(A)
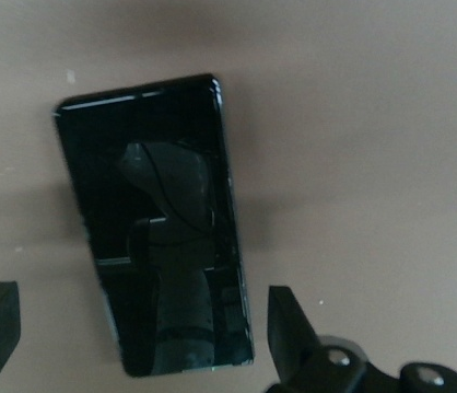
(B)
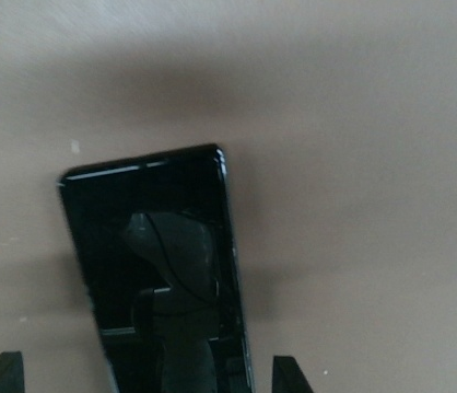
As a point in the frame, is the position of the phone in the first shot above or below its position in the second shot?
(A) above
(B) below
A
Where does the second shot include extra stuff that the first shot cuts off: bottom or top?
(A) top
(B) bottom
A
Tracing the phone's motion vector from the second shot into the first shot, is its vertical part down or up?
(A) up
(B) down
A
